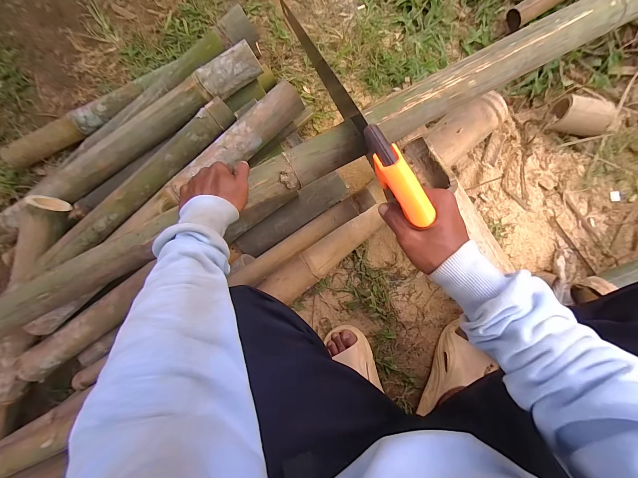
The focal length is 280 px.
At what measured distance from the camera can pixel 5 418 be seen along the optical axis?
680 millimetres

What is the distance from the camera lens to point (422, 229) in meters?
0.292

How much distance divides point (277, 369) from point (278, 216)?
29.3cm

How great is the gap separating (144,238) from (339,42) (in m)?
0.599

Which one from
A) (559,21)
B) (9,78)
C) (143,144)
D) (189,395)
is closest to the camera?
(189,395)

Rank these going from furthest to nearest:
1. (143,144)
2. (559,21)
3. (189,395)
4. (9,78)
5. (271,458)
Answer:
(9,78) > (143,144) > (559,21) > (271,458) > (189,395)

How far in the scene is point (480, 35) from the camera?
63.4 cm

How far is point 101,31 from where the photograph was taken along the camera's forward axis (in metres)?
0.695

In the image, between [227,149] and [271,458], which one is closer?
[271,458]

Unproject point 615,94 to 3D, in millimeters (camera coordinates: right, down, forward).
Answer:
(616, -300, 591)

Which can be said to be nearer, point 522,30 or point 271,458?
point 271,458

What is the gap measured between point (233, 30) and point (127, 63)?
0.315 m

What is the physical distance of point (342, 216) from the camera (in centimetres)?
47.7

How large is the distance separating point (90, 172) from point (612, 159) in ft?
3.518

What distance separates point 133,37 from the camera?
27.16 inches

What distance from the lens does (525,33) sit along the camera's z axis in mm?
403

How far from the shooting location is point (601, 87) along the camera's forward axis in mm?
595

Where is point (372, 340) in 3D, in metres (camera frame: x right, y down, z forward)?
(0.121, 0.228, 0.640)

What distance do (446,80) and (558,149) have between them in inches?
15.00

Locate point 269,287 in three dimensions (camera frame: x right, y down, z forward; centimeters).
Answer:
(-10.2, 10.0, 58.1)

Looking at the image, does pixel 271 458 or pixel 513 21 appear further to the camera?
pixel 513 21

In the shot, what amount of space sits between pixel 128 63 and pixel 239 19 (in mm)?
326

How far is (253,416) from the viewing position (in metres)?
0.315
